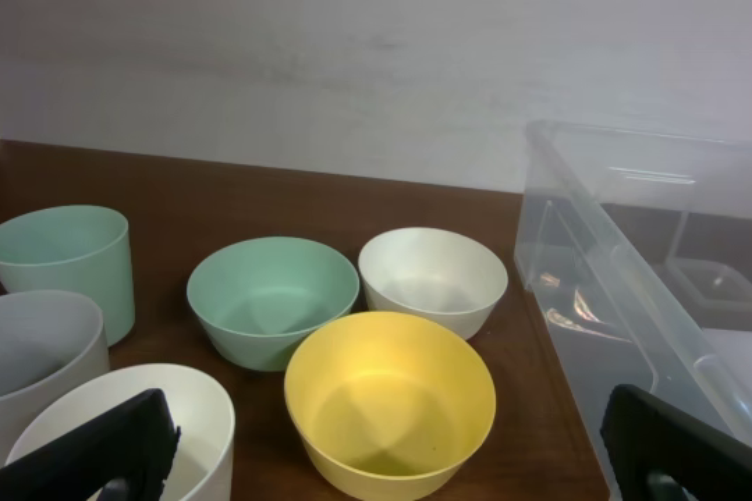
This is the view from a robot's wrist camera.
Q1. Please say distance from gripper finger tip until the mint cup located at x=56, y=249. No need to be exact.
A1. 0.32 meters.

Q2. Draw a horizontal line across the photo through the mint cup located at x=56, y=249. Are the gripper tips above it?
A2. No.

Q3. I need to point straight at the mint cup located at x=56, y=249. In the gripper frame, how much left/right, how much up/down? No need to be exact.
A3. Left by 0.24 meters and down by 0.06 meters.

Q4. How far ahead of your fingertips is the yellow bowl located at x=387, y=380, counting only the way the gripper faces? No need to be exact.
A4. 0.17 meters.

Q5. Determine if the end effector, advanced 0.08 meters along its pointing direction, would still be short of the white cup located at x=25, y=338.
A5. Yes.

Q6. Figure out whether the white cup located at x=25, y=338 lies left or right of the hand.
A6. Left.

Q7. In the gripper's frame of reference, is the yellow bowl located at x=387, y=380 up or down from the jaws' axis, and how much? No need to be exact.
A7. Down by 0.14 meters.

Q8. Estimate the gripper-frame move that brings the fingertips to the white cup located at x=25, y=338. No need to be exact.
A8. Left by 0.20 meters, down by 0.07 meters and forward by 0.12 meters.

